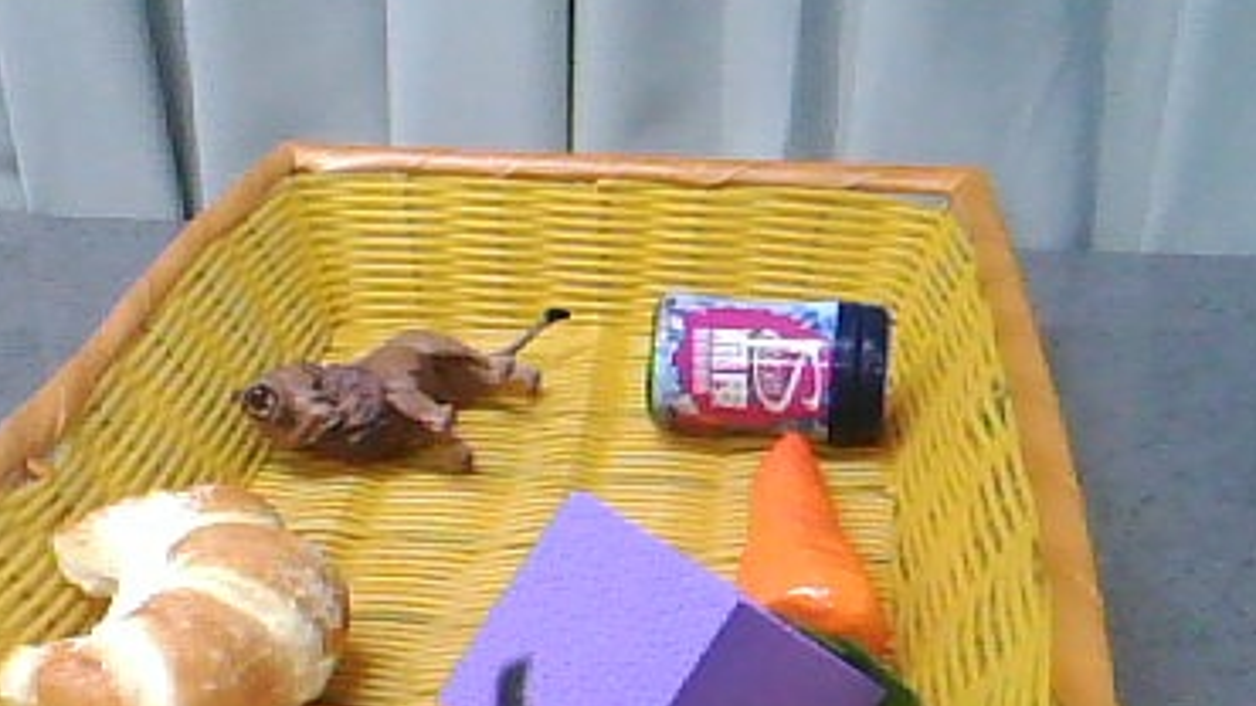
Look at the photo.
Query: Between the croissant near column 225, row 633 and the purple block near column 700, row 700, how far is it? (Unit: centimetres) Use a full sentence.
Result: A string stretched from the purple block near column 700, row 700 to the croissant near column 225, row 633 would measure 12.5 cm.
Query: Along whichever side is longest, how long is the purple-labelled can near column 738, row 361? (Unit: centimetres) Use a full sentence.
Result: Measured along its longest side, the purple-labelled can near column 738, row 361 is about 7.6 cm.
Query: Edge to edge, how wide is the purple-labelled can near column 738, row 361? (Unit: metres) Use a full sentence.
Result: To fit around the purple-labelled can near column 738, row 361, the fingers should spread 0.043 m.
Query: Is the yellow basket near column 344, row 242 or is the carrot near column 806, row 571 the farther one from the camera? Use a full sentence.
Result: When the yellow basket near column 344, row 242 and the carrot near column 806, row 571 are compared by camera distance, the farther is the yellow basket.
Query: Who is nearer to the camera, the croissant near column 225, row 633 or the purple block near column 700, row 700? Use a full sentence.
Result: Checking the croissant near column 225, row 633 against the purple block near column 700, row 700, the one with less depth is the purple block.
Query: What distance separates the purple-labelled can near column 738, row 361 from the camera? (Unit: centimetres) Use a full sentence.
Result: From the viewpoint of this photo, the purple-labelled can near column 738, row 361 is 55.4 cm away.
